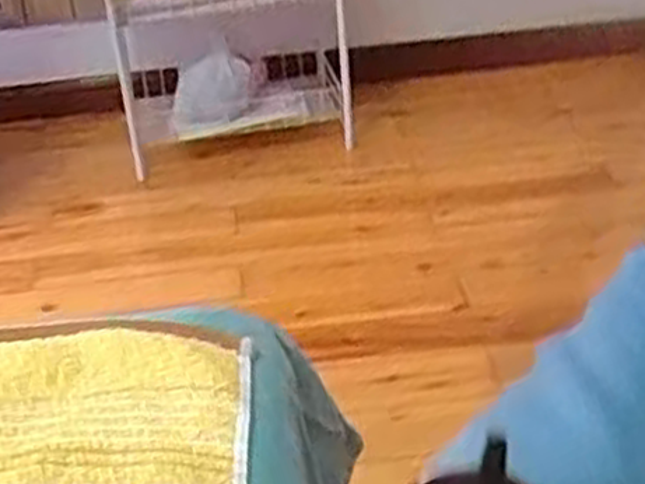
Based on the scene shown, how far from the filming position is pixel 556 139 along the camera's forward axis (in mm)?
1812

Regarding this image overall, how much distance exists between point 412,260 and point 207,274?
31.0cm

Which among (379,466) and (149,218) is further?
(149,218)

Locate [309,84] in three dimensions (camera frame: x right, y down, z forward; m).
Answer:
(-0.023, -0.285, 1.976)

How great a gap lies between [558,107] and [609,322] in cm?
154.7

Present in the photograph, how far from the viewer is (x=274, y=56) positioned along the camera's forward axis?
6.300 ft

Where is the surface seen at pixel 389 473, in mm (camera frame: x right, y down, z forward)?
(74, 256, 1185)

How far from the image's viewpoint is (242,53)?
1.865 m

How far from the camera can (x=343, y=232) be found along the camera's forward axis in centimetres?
166.6

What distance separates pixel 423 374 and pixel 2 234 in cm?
77.7

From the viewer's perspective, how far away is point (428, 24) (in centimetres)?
208.8

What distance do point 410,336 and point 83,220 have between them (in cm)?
62.4

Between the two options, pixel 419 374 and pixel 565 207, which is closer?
pixel 419 374

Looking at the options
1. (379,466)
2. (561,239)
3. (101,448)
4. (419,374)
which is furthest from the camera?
(561,239)

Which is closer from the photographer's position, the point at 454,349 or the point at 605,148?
the point at 454,349

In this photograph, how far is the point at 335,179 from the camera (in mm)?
1778

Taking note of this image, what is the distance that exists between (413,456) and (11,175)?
94.7 centimetres

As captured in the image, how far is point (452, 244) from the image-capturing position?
163.7 centimetres

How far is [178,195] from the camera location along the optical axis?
177.9 cm

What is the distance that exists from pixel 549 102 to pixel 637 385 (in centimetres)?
159.4

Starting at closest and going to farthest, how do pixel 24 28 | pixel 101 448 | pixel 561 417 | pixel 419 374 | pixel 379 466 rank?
pixel 561 417 < pixel 101 448 < pixel 379 466 < pixel 419 374 < pixel 24 28

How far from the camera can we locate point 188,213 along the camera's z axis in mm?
1738

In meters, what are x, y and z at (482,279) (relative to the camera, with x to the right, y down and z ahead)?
(0.226, 0.053, 1.534)
